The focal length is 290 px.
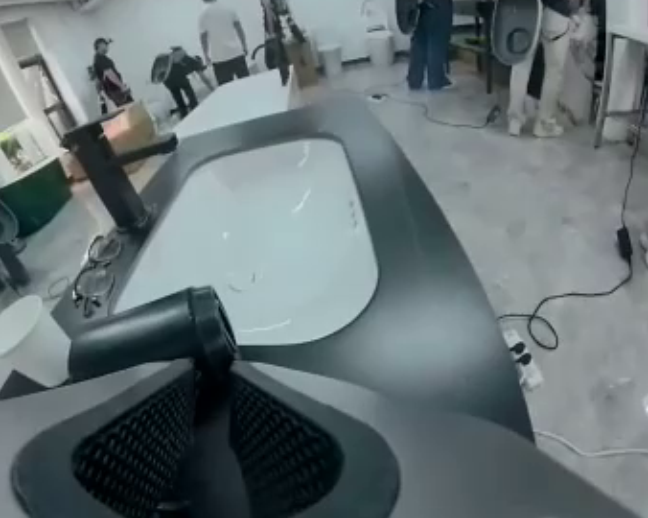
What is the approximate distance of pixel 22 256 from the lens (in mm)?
1729

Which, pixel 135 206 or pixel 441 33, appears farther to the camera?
pixel 441 33

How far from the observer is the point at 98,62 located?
8.886 feet

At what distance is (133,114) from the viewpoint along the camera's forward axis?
2557 mm

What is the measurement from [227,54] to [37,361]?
11.819ft

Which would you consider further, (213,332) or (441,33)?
(441,33)

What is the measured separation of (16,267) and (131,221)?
6.983 ft

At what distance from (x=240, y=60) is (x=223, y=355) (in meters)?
3.653

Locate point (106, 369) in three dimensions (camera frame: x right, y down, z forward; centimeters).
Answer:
(-15.1, 8.8, 16.8)

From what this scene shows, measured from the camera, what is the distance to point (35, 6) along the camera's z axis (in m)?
1.774

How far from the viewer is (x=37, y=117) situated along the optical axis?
89.06 inches

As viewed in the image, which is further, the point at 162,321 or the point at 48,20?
the point at 48,20

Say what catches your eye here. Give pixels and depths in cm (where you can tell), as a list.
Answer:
- hair dryer [154, 330]: 17.5 cm
- counter [443, 244]

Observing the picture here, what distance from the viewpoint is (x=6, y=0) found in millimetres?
1217

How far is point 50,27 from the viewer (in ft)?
6.984

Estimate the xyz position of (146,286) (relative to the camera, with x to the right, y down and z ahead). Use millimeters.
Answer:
(-220, 42, 323)

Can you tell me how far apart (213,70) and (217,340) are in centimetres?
366.2

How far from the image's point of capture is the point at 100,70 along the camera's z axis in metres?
2.749
